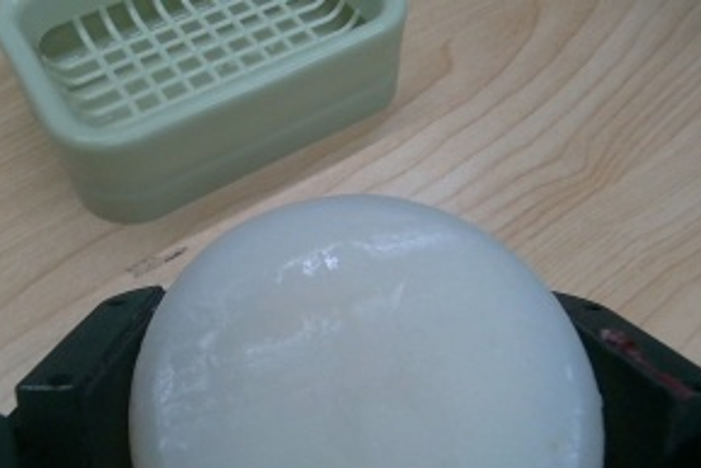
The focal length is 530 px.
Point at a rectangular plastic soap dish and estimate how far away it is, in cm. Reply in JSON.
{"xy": [204, 93], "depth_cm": 14.9}
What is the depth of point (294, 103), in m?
0.163
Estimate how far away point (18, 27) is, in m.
0.164
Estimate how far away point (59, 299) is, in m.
0.155
